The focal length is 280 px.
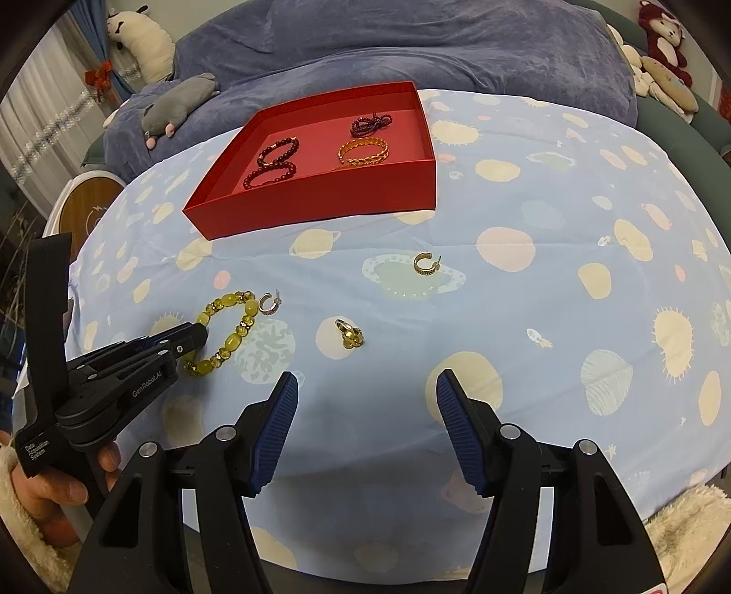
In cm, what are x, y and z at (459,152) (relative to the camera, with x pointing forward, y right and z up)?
(26.4, 10.0, 16.8)

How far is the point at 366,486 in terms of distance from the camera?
135mm

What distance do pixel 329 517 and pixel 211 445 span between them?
101 mm

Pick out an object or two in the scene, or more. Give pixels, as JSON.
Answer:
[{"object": "round wooden stool", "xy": [87, 210]}, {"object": "ring", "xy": [349, 337]}]

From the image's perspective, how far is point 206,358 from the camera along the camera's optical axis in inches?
7.68

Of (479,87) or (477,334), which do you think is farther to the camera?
(479,87)

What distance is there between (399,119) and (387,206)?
0.199 metres

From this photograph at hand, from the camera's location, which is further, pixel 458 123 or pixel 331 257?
pixel 458 123

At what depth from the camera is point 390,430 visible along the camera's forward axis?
150 millimetres

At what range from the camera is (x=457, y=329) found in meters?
0.171

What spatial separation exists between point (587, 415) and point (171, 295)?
0.362 meters

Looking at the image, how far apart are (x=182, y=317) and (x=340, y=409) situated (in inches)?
6.79

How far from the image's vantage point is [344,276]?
0.679ft

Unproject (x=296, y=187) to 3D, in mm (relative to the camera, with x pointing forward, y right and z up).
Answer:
(207, -56, 96)

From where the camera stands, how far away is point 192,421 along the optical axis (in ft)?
0.559

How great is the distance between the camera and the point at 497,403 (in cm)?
14.3

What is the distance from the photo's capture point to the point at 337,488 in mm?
137

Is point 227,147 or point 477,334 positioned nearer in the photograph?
point 477,334
